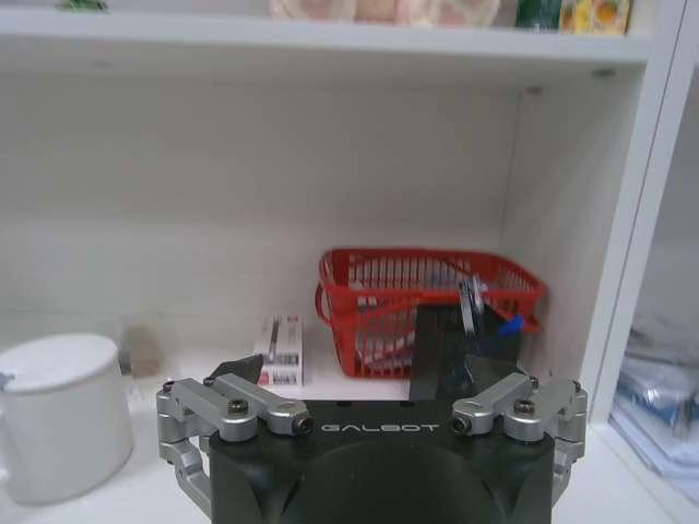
At what distance from the camera does the red basket at pixel (x=426, y=296) appear?
16.7 inches.
How far off is point (x=549, y=260) from whoever took this picture?
18.4 inches.
Looking at this photo, what's the depth of point (x=516, y=305)?
18.1 inches.
